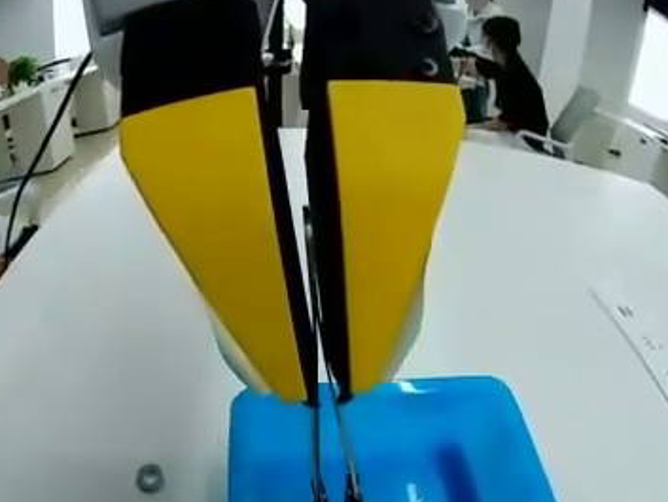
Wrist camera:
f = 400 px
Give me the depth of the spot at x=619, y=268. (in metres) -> I'd say 0.376 metres.
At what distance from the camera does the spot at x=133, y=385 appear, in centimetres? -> That's 20.7 centimetres.
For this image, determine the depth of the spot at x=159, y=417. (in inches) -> Maybe 7.5 inches.
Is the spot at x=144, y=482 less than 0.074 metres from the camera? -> No.
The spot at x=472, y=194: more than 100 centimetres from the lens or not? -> No.
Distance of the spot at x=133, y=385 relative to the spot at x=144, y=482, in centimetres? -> I'd say 6.6 centimetres.
